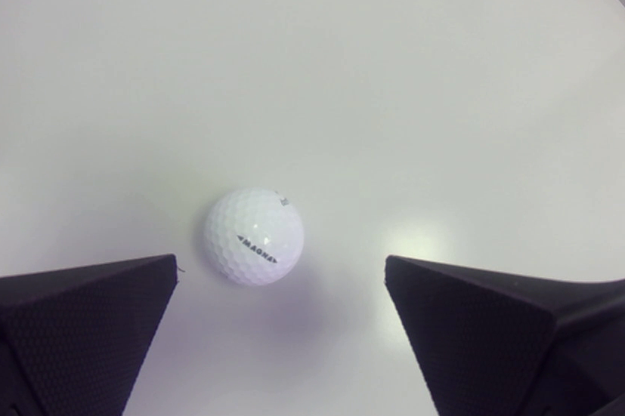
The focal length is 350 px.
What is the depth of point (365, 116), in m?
0.188
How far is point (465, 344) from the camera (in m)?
0.065
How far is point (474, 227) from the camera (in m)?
0.171
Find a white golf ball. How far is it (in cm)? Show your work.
Position in the image: (253, 224)
Endpoints: (205, 236), (303, 236)
Span in pixels = 303 - 205 = 98 px
Real span ≈ 4.1 cm
Distance from the camera = focal length × real span / span in pixels = 350 × 4.1 / 98 = 14.6 cm
